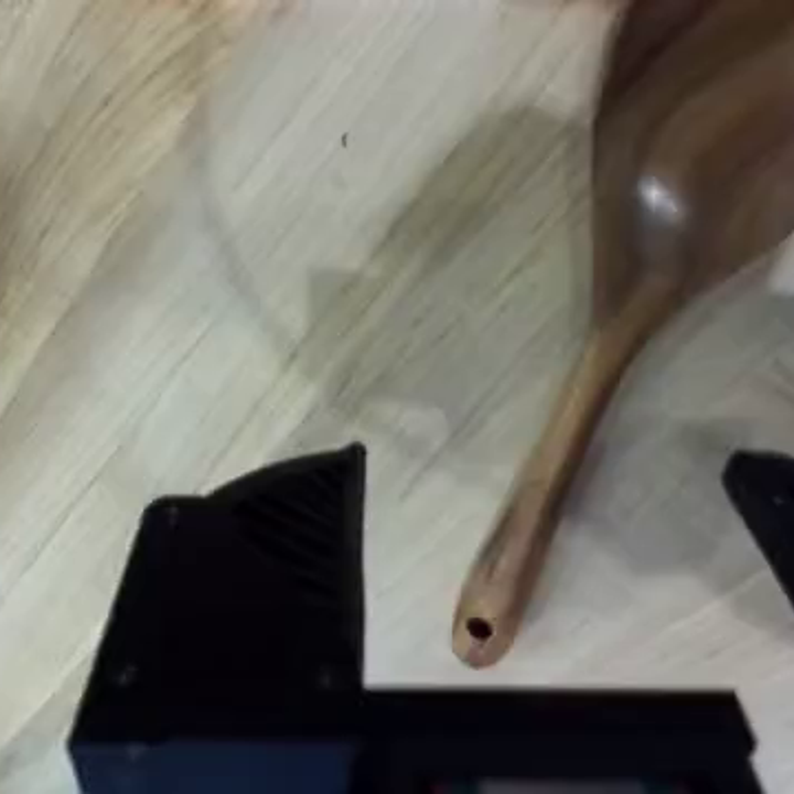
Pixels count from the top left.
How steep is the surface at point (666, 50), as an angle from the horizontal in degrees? about 19°
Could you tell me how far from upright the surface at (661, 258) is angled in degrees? about 68°
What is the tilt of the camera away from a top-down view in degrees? about 27°
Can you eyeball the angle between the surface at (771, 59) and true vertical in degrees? about 79°
